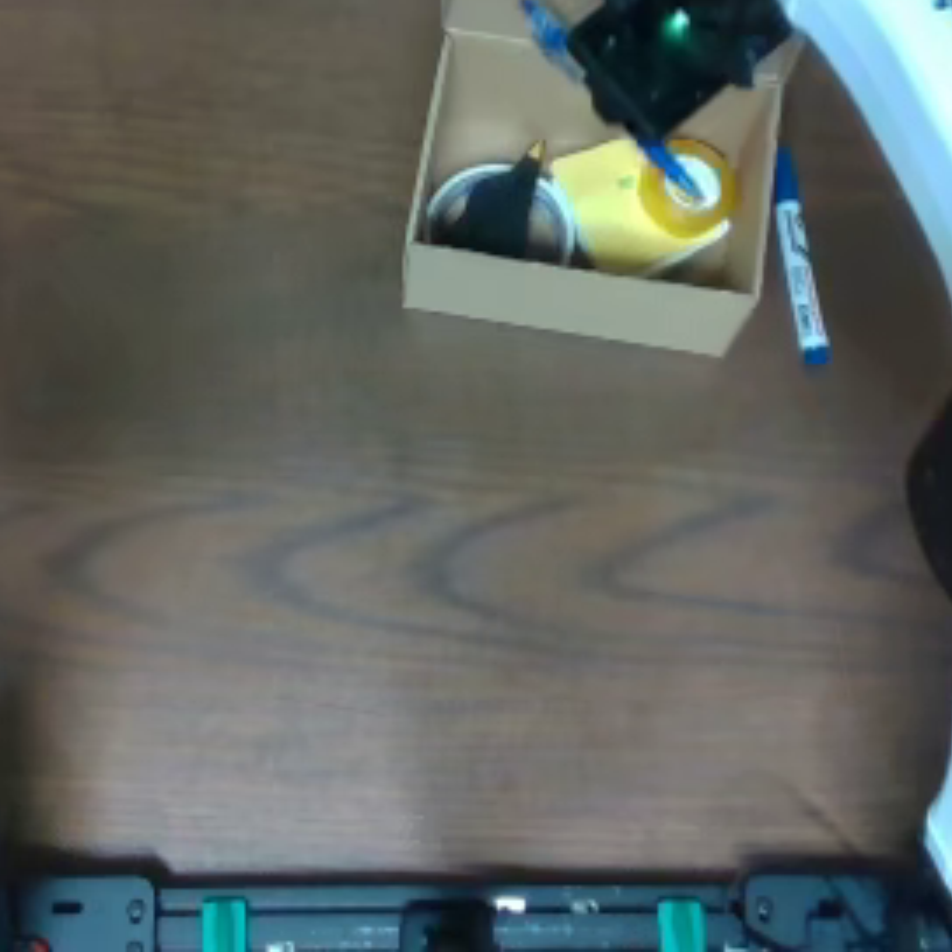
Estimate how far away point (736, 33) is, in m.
0.694
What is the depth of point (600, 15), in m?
0.741
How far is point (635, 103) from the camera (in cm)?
73.3
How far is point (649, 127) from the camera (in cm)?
73.4
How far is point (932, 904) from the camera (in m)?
0.703
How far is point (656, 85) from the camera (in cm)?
73.8
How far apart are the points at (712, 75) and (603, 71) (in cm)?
5.0
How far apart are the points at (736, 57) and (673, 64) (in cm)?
2.9
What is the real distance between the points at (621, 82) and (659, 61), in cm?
2.1
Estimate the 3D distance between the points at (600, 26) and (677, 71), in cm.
4.1
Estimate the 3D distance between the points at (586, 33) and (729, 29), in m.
0.072
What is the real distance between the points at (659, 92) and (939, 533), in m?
0.265
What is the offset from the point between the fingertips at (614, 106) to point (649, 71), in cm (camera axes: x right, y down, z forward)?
0.1, -0.2, -10.4
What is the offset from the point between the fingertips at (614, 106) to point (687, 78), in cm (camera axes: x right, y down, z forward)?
1.9, 0.1, -10.3
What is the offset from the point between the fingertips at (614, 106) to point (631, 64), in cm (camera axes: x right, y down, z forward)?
-0.7, -0.5, -10.5
